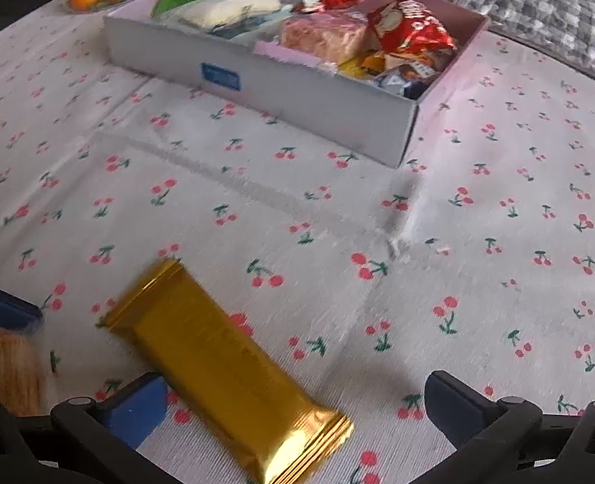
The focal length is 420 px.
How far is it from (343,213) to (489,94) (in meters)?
0.188

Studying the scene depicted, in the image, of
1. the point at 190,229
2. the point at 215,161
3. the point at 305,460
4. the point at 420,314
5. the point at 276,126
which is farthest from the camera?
the point at 276,126

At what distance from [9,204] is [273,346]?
18.2 centimetres

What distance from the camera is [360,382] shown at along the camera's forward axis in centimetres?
15.3

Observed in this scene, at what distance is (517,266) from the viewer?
0.190 metres

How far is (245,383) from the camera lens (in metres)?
0.142

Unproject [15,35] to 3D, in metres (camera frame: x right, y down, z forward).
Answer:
(-0.346, -0.264, 0.385)

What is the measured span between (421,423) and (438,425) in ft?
0.094

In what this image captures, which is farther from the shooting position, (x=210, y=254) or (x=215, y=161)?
(x=215, y=161)

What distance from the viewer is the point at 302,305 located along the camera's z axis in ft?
0.567

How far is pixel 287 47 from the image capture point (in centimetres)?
22.3

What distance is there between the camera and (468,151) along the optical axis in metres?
0.243

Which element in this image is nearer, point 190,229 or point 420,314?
point 420,314

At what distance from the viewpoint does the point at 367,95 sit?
0.204 m

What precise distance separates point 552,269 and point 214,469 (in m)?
0.186

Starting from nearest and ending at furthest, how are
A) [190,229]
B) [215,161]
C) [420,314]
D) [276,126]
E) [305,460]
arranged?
1. [305,460]
2. [420,314]
3. [190,229]
4. [215,161]
5. [276,126]

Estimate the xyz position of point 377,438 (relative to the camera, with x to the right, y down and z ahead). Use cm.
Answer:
(3.0, 7.1, 13.9)

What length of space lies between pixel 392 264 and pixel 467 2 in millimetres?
314

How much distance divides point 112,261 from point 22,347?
61 mm

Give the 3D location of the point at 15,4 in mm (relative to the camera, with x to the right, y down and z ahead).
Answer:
(-581, -509, 621)

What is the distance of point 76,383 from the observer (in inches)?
5.71

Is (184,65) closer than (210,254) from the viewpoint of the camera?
No

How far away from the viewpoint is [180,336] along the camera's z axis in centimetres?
15.1
